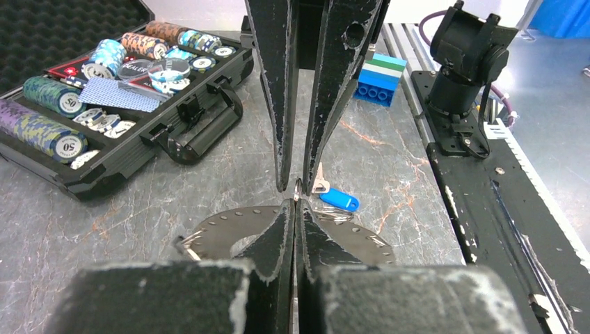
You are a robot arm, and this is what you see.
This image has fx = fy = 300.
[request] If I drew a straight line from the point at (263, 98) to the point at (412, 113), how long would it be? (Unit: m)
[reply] Best guess: 0.240 m.
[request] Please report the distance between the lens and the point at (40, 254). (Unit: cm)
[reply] The point at (40, 254) sits about 31.2 cm away.
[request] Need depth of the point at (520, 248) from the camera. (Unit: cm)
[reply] Its depth is about 32.3 cm.
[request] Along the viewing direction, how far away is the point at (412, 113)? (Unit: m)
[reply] I'd estimate 0.478 m.
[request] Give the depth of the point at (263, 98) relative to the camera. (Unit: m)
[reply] It's roughly 0.488 m from the lens.
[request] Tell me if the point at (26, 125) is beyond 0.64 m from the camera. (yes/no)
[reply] no
